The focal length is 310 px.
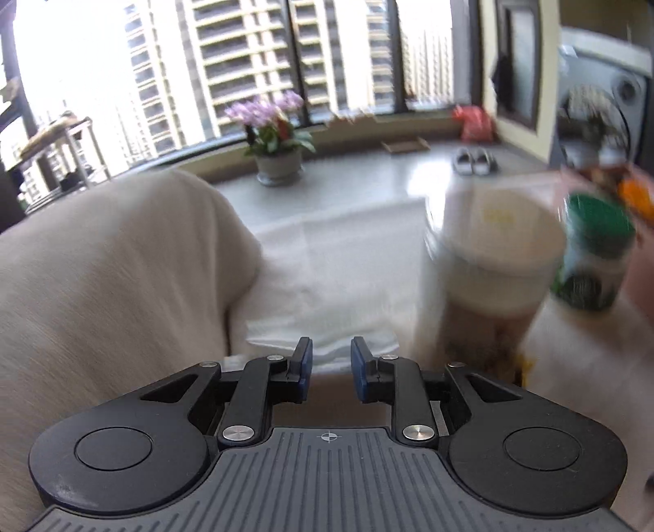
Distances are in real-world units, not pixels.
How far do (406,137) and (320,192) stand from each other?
2.972ft

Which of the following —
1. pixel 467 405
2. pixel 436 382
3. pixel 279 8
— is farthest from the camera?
pixel 279 8

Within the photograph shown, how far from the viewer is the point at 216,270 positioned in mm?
213

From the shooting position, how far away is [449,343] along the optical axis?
16.2 cm

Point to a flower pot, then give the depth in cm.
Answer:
(278,163), 161.9 cm

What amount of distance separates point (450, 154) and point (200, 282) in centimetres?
198.0

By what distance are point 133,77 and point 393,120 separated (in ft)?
5.862

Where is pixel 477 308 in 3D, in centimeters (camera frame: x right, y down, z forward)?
(7.1, 1.9, 13.2)

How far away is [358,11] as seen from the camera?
1.441m

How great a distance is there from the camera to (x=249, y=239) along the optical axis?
0.844 ft

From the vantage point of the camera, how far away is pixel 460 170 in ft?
5.165

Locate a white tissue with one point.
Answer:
(322, 334)

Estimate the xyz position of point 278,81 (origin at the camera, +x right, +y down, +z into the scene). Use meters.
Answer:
(-0.310, -1.204, 1.684)

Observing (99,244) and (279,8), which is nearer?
(99,244)

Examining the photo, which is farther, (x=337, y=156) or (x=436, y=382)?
(x=337, y=156)

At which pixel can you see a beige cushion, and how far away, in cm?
(102, 278), 9.2 cm

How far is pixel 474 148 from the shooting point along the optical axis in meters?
1.830

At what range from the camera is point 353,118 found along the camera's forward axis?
1827 mm

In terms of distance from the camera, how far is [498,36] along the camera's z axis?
4.567 feet

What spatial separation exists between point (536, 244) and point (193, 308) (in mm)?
183
